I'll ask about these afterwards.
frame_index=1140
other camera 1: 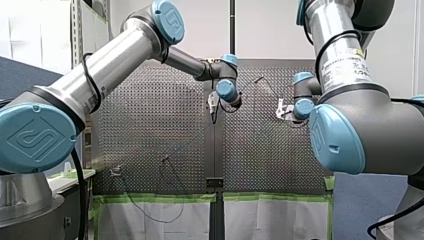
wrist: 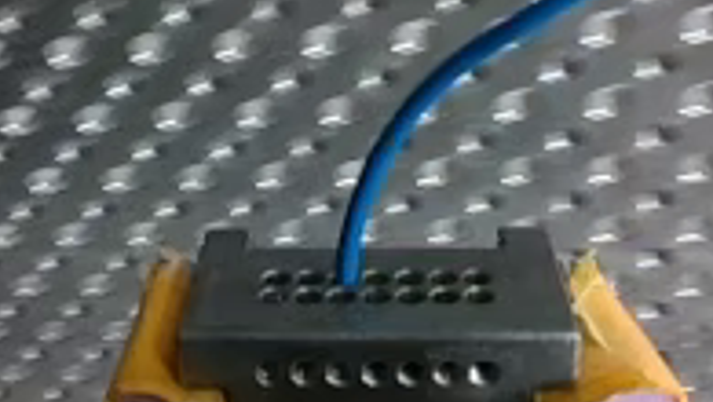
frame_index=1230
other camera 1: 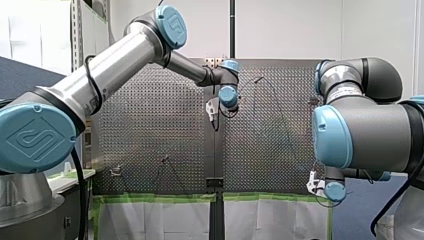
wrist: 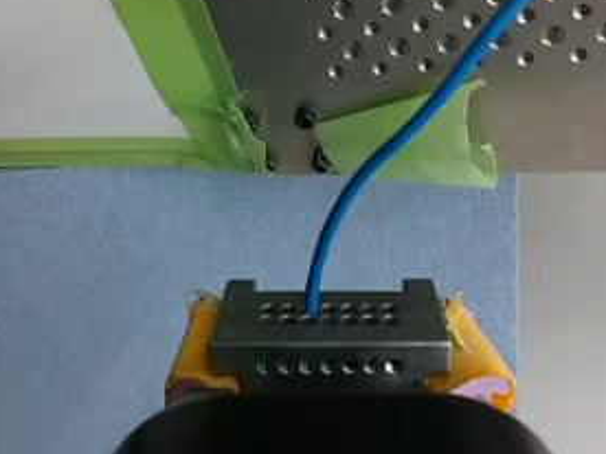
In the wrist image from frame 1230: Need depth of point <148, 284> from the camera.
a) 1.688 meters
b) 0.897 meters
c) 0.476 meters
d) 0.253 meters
c
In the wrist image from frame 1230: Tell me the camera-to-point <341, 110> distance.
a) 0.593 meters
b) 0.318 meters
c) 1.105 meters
b
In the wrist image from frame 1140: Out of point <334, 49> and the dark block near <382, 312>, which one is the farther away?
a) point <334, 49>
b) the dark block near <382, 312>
a
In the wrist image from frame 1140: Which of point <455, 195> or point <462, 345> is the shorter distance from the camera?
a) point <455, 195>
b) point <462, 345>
b
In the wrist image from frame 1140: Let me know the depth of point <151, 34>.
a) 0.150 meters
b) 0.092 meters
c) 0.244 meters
c
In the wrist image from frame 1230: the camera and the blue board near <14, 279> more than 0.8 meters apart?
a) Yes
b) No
b
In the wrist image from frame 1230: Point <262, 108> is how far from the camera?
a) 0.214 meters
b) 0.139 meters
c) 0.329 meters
c
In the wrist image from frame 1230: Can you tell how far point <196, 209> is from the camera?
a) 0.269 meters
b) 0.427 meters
b
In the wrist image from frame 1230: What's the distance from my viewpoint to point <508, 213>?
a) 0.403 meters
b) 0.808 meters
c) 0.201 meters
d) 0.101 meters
a
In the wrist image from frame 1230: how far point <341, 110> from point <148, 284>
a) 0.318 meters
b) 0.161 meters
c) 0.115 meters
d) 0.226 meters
d
